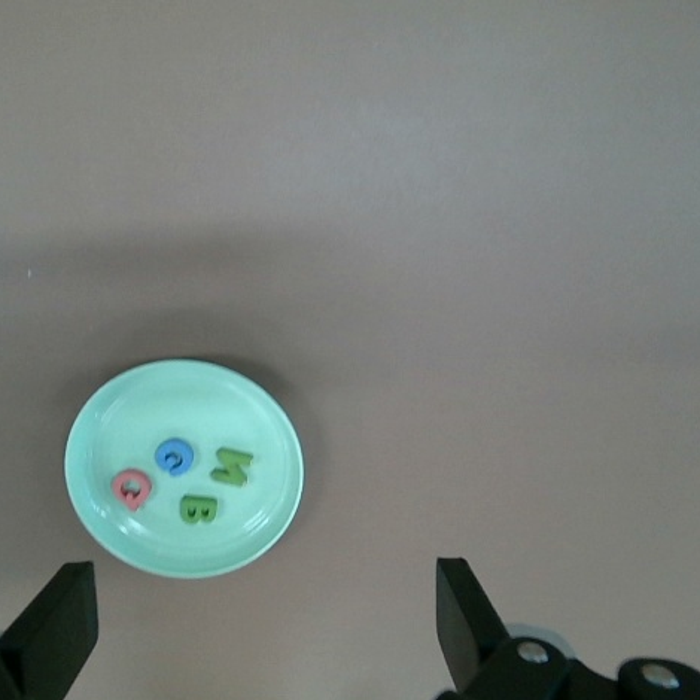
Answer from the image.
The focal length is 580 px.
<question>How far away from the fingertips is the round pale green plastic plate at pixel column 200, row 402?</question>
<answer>about 33.3 cm</answer>
